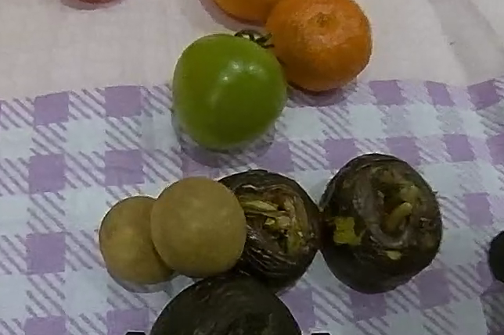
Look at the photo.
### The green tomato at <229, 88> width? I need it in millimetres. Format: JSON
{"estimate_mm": 34}

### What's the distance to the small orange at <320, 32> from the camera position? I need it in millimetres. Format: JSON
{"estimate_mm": 151}

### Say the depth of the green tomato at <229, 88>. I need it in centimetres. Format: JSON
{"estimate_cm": 13.5}

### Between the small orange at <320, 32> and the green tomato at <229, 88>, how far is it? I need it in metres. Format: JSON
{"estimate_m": 0.043}

